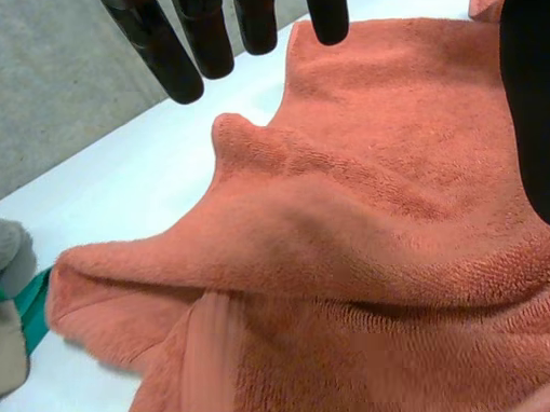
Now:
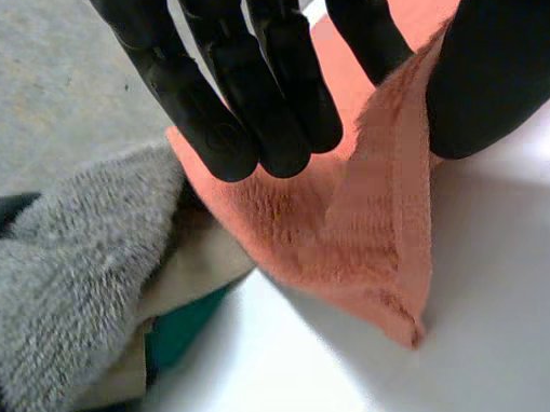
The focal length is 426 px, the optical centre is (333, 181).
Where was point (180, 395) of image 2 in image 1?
out of view
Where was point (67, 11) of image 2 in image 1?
out of view
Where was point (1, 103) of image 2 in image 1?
out of view
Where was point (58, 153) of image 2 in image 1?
out of view
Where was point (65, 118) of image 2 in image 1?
out of view
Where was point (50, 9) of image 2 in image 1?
out of view
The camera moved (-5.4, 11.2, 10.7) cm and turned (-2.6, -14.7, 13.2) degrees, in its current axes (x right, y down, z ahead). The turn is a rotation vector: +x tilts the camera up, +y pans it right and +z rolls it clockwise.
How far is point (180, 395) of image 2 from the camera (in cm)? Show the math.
Same point in image 1: out of view, so can't triangulate
Estimated depth: about 17.7 cm
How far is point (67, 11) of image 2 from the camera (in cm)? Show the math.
Same point in image 1: out of view, so can't triangulate
Estimated depth: about 51.2 cm
